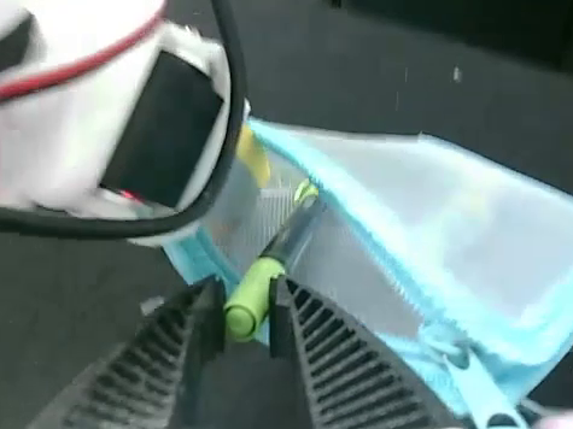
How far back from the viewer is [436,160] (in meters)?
0.337

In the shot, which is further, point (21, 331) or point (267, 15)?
point (267, 15)

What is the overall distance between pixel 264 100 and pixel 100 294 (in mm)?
194

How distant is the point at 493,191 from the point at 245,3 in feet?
1.088

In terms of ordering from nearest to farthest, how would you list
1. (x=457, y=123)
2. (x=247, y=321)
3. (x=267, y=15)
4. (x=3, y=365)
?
(x=247, y=321) < (x=3, y=365) < (x=457, y=123) < (x=267, y=15)

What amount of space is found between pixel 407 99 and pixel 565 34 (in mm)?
396

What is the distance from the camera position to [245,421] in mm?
223

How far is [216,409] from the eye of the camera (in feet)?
0.745

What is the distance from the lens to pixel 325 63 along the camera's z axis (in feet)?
1.442

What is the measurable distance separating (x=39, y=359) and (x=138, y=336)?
0.173 metres

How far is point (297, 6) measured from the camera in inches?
20.56

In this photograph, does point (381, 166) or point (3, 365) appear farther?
point (381, 166)

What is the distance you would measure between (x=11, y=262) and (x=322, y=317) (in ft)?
0.771

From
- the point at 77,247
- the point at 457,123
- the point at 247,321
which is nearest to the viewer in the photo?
the point at 247,321

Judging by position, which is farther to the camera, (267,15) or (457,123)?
(267,15)

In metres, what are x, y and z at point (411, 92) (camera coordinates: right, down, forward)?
(0.094, -0.092, 0.403)

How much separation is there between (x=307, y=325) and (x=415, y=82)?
1.118ft

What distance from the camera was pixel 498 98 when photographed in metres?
0.391

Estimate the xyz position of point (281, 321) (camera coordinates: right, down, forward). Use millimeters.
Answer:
(-1, 24, 122)

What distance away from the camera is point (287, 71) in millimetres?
431

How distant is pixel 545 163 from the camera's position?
33.6 cm

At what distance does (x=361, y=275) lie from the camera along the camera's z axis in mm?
277

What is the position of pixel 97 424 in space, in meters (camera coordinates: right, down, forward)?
(-0.028, 0.032, 0.083)
